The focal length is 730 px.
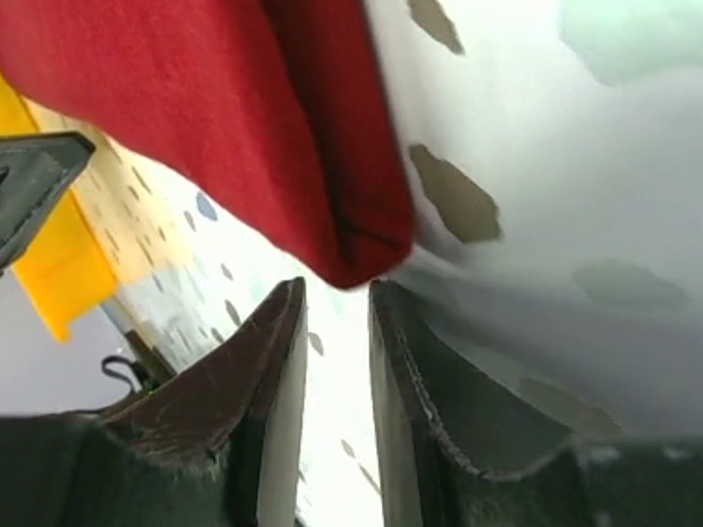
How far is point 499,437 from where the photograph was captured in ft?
0.25

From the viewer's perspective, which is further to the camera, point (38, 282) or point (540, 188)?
point (38, 282)

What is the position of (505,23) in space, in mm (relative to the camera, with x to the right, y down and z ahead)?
(18, -28, 83)

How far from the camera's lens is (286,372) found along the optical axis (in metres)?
0.10

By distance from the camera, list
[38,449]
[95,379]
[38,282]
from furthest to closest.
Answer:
[95,379], [38,282], [38,449]

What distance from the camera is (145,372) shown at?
631 millimetres

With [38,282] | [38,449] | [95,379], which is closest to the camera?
[38,449]

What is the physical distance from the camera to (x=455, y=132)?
0.10 metres

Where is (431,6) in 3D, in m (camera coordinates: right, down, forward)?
(0.010, -0.033, 0.092)

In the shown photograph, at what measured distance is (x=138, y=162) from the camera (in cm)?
29.0

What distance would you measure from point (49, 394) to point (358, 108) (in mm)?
848

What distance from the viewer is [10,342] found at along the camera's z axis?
2.668ft

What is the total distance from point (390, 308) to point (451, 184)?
0.03 meters

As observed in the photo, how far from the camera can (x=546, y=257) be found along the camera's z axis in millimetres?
101

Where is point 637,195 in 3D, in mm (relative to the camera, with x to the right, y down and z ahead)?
(32, -8, 81)

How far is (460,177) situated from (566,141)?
0.02 m

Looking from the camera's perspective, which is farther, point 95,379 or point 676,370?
point 95,379

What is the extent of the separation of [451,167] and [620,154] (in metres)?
0.03

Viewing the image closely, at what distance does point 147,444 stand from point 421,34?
62 mm

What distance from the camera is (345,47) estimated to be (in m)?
0.11

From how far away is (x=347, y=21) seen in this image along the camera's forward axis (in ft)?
0.34

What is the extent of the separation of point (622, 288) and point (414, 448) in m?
0.04
